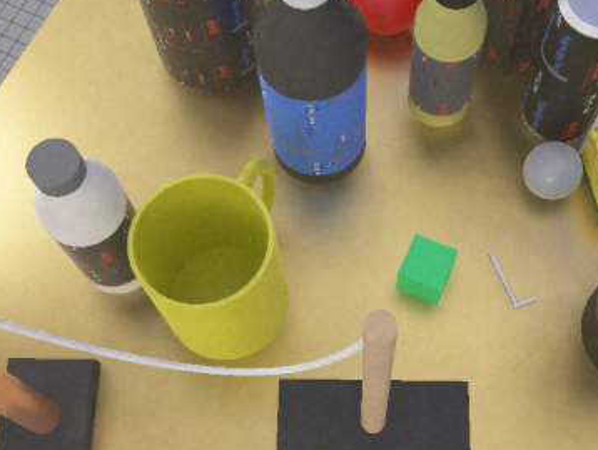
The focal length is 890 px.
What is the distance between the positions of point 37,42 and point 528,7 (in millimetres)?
370

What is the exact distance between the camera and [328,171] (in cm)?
62.4

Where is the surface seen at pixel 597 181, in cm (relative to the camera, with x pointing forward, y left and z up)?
(60.7, -20.4, 3.0)

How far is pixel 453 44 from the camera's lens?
1.846 feet

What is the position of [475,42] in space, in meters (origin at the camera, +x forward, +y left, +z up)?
(0.567, -0.111, 0.115)

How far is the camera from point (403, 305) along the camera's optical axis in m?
0.602

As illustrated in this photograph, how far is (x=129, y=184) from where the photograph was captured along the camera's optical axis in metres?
0.651

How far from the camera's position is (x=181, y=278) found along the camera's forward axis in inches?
24.24

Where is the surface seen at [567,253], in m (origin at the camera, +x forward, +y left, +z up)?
(0.609, -0.185, -0.020)

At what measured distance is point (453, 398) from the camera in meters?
0.559

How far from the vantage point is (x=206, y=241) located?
0.610 m

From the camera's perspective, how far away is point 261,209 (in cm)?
51.7

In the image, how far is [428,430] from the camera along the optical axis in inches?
21.75
